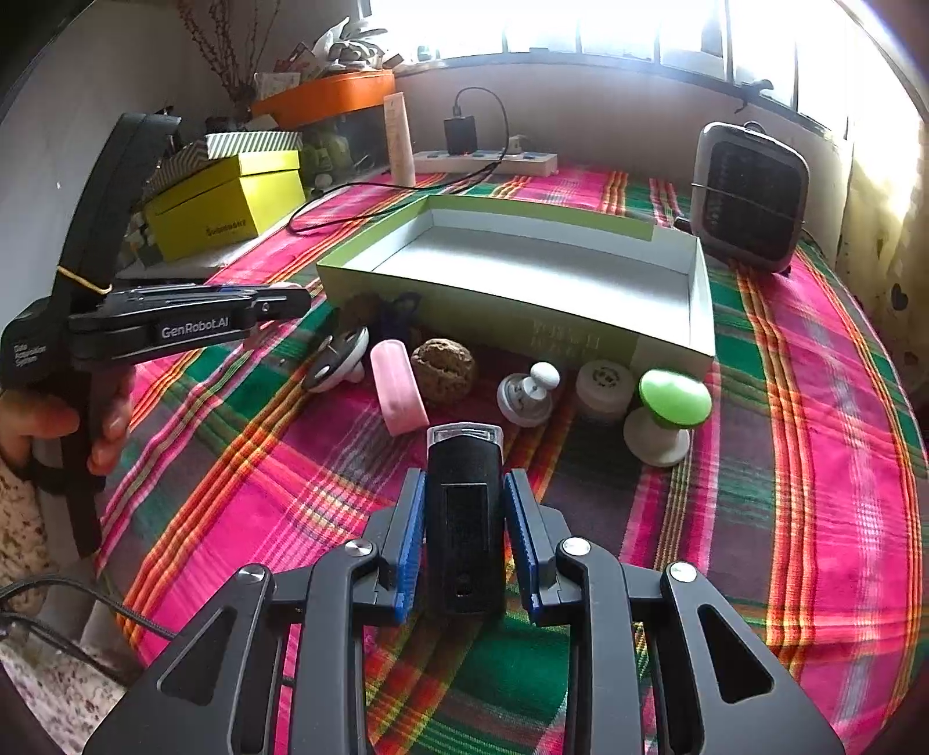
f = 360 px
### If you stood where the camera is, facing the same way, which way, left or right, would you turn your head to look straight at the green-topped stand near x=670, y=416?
right

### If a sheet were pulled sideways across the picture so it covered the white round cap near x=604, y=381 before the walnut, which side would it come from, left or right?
right

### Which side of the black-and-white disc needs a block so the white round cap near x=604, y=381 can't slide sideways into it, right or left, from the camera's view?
right

